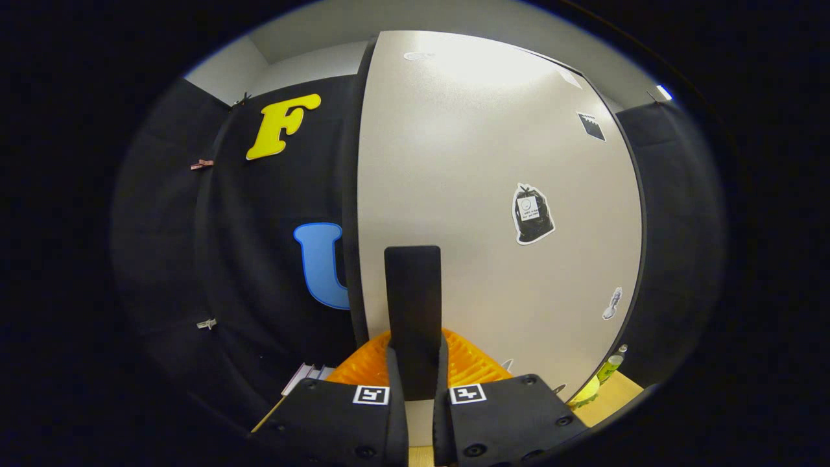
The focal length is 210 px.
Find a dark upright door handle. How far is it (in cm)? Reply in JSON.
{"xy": [413, 305], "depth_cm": 12.0}
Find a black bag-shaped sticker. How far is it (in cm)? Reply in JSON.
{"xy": [533, 214], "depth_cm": 16.2}
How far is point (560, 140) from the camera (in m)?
0.16
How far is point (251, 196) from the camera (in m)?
0.52
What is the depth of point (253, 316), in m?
0.52
